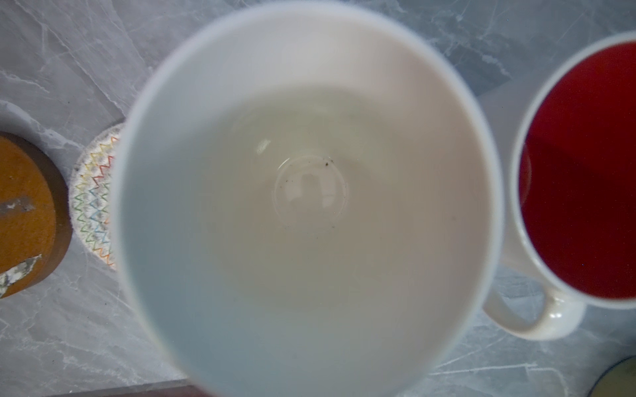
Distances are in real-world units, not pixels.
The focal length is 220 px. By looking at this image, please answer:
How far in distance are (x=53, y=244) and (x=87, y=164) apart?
55 millimetres

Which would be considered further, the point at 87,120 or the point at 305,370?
the point at 87,120

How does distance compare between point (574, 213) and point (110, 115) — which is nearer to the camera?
point (574, 213)

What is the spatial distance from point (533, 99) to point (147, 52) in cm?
21.0

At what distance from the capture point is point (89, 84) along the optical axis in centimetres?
15.5

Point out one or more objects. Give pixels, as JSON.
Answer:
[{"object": "red-inside cup", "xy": [581, 179]}]

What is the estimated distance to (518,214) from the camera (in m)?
0.071

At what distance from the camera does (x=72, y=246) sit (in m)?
0.162

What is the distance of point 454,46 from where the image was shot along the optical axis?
0.507ft

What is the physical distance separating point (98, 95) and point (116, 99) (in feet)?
0.043

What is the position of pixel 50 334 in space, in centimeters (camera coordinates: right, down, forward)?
(-19.4, 10.0, 16.6)

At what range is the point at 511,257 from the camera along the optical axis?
82 mm

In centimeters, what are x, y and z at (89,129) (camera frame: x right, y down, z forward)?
(-15.5, -4.1, 15.6)

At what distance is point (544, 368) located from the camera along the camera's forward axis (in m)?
0.171

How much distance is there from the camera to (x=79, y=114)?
0.511 feet

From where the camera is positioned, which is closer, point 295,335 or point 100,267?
point 295,335

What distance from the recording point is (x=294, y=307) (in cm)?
8.4

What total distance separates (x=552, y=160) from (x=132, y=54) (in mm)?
274
